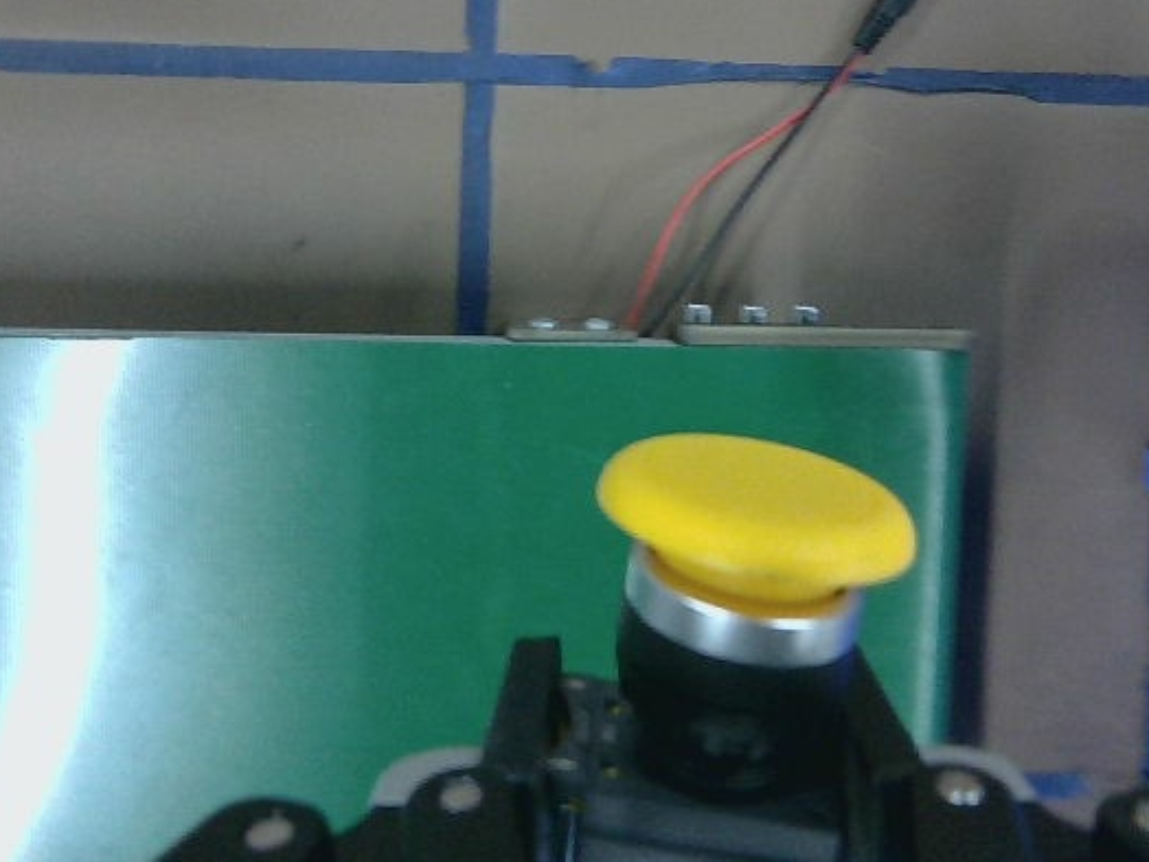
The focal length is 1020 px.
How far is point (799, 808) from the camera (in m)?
0.130
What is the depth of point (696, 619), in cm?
13.1
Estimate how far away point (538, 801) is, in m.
0.120
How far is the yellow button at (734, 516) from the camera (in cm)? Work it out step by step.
Real span ≈ 4.4 cm
Opposite edges: (599, 487), (912, 556)
Apparent span = √((912 - 599)² + (556 - 487)²) = 321 px
Distance from the camera = focal length · real span / apparent span = 1020 · 4.4 / 321 = 14.0 cm
